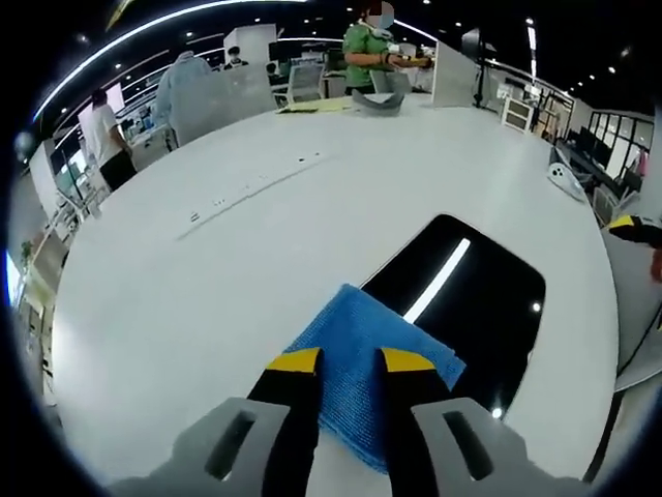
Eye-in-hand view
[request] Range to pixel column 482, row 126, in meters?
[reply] approximately 0.656 m
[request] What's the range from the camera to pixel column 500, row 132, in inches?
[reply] approximately 25.8 in
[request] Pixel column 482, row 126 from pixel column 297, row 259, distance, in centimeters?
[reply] approximately 93.2 cm
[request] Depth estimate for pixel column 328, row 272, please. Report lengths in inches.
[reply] approximately 7.7 in
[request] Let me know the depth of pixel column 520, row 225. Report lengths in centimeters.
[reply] approximately 23.8 cm
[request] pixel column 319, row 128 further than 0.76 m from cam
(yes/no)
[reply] no
